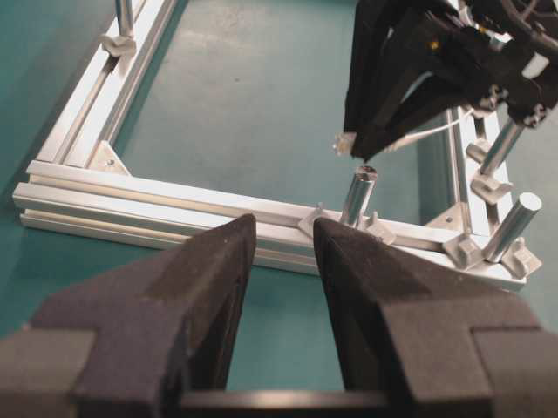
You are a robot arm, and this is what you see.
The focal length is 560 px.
Question: Please tell me the depth of the spot at pixel <528, 403> as seen from the camera. A rough figure will do. Write numbers in words.
Answer: Sixty millimetres

Question: How far back from the lens is the spot at pixel <255, 200>? A rough figure will do. Write numbers in words.
Answer: Three hundred forty-two millimetres

Question: Not the pixel distance, the real one: how far is the spot at pixel <422, 229> from the spot at pixel <22, 315>? A rough figure will do. Write numbers in words.
Answer: Two hundred thirty-seven millimetres

Question: From the camera's point of view, is the spot at pixel <540, 158> or the spot at pixel <422, 229> farther away?
Answer: The spot at pixel <540, 158>

Question: From the camera, how far is the spot at pixel <423, 23>? A rough figure will do. Write numbers in words.
Answer: Two hundred nineteen millimetres

Question: closest to cam between the spot at pixel <113, 170> and the spot at pixel <22, 315>?
Answer: The spot at pixel <22, 315>

Question: Roughly how far is the spot at pixel <540, 158> from the spot at pixel <113, 170> in the actual scene? A rough figure will do. Write numbers in words.
Answer: Three hundred twenty-two millimetres

